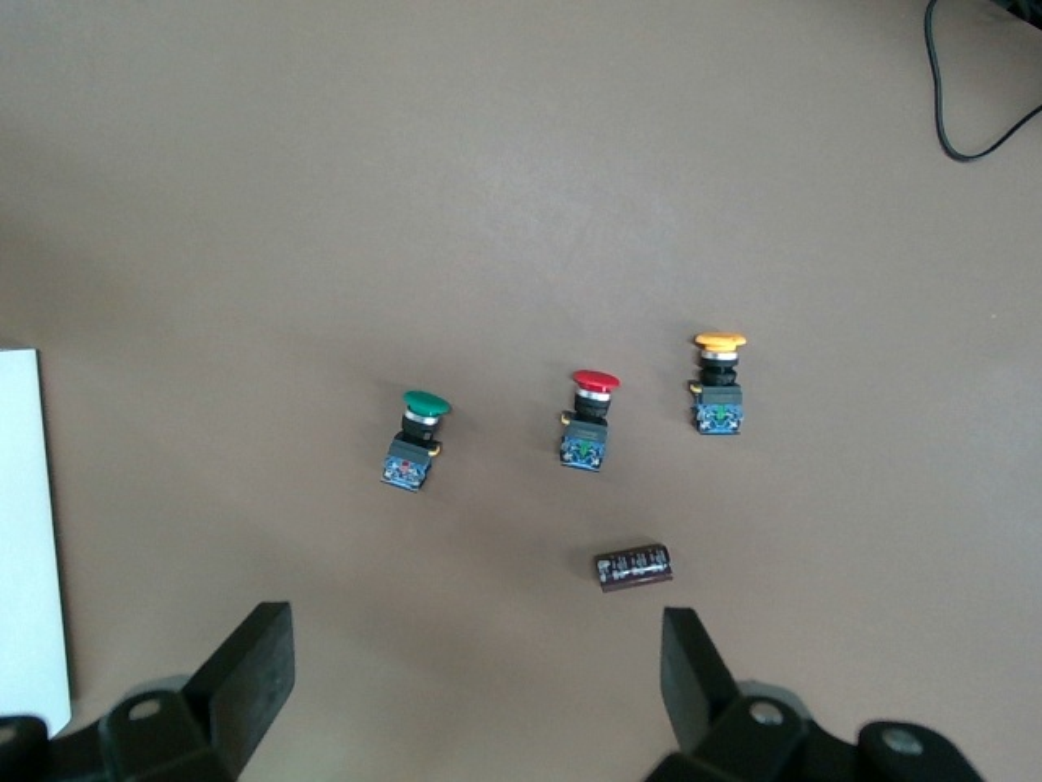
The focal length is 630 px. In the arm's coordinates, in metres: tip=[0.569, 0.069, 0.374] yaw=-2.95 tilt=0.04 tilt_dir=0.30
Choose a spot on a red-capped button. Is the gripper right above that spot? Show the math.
Red-capped button: at (595, 382)
Going straight down, the gripper lands at: (526, 410)
Error right in the image ≈ 0.056 m
Error up in the image ≈ 0.027 m
Image right, in the arm's axes = (cos(yaw), sin(yaw)) = (cos(-2.95), sin(-2.95)) = (-0.982, -0.190)
Image up, in the arm's axes = (-sin(yaw), cos(yaw)) = (0.190, -0.982)
Move = error right × image right + error up × image up = 0.056 × (-0.982, -0.190) + 0.027 × (0.190, -0.982) = (-0.050, -0.037) m
New position = tip + move = (0.569, 0.069) + (-0.050, -0.037) = (0.519, 0.032) m
Distance to move = √((-0.050)² + (-0.037)²) = 0.062 m
Lined up (within 0.02 m)? 0.062 ≥ 0.02, so no
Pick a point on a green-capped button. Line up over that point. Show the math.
Green-capped button: at (429, 406)
Going straight down, the gripper lands at: (526, 410)
Error right in the image ≈ -0.078 m
Error up in the image ≈ 0.007 m
Image right, in the arm's axes = (cos(yaw), sin(yaw)) = (cos(-2.95), sin(-2.95)) = (-0.982, -0.190)
Image up, in the arm's axes = (-sin(yaw), cos(yaw)) = (0.190, -0.982)
Move = error right × image right + error up × image up = -0.078 × (-0.982, -0.190) + 0.007 × (0.190, -0.982) = (0.078, 0.008) m
New position = tip + move = (0.569, 0.069) + (0.078, 0.008) = (0.647, 0.077) m
Distance to move = √(0.078² + 0.008²) = 0.078 m
Already lined up (within 0.02 m)? 0.078 ≥ 0.02, so no
